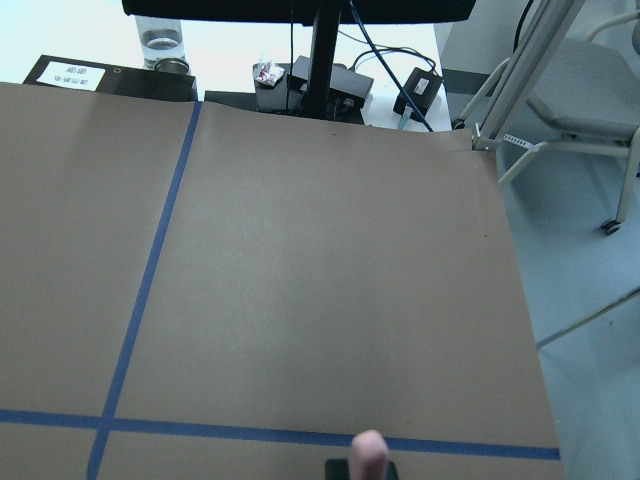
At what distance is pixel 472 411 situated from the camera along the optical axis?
1.405ft

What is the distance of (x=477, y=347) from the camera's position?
1.527 feet

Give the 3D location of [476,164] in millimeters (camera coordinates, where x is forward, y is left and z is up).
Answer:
(614, -206, 98)

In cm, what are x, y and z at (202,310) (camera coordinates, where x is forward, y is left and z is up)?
(45.2, 11.6, -7.0)

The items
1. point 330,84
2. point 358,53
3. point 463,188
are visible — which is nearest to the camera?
point 463,188

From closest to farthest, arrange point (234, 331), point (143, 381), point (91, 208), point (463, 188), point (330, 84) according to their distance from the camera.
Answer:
point (143, 381), point (234, 331), point (91, 208), point (463, 188), point (330, 84)

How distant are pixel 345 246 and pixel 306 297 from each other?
7.8cm

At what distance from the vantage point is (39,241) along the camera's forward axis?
1.548 feet

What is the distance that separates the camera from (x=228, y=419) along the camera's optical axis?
1.309ft

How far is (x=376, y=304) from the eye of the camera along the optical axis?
479mm

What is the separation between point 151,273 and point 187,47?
1.520ft

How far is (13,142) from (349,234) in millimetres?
406

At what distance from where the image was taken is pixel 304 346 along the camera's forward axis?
1.457 feet

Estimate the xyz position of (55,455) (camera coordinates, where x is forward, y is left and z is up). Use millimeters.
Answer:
(367, 212, -173)

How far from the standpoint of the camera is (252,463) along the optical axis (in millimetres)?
382

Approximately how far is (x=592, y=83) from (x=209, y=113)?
1314 mm

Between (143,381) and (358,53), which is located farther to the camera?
(358,53)

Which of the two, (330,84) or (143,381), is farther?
(330,84)

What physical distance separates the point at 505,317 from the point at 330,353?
7.60 inches

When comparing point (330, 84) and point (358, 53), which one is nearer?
point (330, 84)

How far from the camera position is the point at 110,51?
768mm

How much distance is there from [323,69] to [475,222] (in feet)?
0.941

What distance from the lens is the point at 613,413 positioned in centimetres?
135.4
